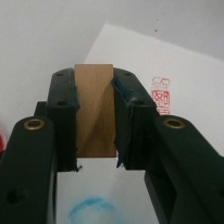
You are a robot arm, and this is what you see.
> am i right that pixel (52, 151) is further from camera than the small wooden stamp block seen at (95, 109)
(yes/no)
No.
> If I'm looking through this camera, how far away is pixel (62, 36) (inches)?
Around 7.9 in.
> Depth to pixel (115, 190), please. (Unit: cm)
That's 16.4 cm.
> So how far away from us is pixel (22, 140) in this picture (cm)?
It's 6.6 cm away.
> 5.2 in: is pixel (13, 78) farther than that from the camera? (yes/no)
Yes.
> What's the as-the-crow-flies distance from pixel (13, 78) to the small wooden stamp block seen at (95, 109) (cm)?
Somewhere around 11.6 cm.
